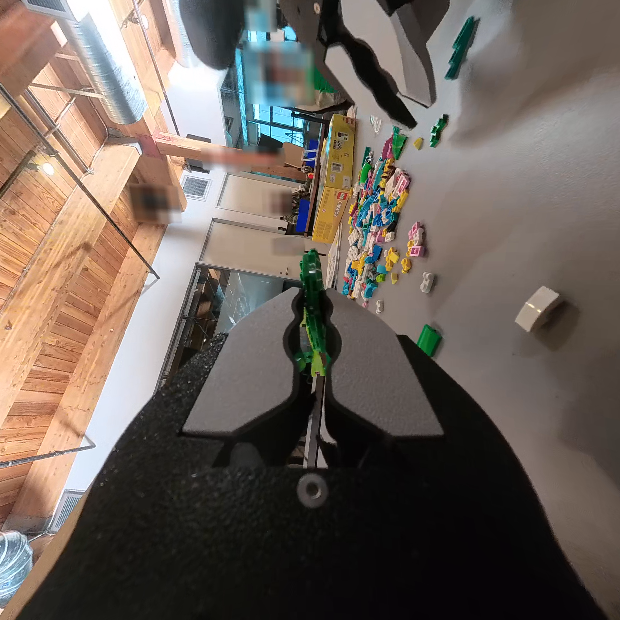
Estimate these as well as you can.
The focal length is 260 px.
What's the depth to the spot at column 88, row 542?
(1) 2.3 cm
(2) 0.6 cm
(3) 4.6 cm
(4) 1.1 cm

3

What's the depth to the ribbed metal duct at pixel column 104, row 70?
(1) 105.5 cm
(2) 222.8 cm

2

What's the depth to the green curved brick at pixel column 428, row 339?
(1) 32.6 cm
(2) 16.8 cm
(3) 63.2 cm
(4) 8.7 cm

2

